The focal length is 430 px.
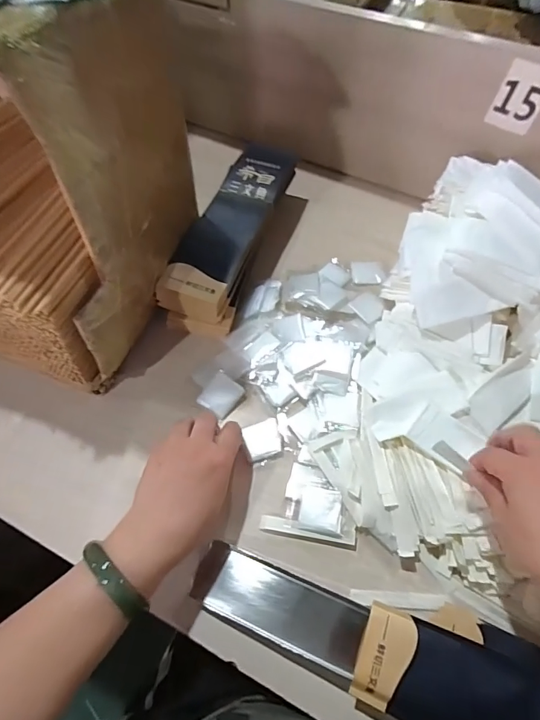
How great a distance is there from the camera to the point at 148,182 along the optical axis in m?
0.416

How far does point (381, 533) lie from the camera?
40.4 cm

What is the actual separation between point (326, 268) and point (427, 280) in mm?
146

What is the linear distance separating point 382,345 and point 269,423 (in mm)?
157

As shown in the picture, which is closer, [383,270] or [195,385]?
[195,385]

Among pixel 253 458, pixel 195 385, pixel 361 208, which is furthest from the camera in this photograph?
pixel 361 208

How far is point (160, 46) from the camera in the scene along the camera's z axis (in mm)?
383

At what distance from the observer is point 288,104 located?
0.628 m

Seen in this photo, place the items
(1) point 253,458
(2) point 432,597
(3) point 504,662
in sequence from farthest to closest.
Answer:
(1) point 253,458
(2) point 432,597
(3) point 504,662

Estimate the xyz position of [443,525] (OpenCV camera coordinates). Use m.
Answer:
(0.159, 0.151, 0.393)

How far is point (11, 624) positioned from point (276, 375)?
1.021ft

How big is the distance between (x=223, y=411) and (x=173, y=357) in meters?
0.095

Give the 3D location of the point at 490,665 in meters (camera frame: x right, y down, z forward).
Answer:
(0.173, 0.239, 0.337)

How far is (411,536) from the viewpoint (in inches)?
15.68

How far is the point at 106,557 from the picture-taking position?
32.9 cm

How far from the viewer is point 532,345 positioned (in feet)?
1.531

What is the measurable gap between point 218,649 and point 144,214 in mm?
406

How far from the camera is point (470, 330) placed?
1.522 feet

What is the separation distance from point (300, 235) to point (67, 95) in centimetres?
35.7

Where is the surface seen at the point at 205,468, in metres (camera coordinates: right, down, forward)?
(-0.057, 0.096, 0.379)

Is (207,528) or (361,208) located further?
(361,208)

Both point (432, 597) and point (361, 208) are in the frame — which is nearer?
point (432, 597)

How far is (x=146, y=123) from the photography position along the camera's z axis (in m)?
0.389
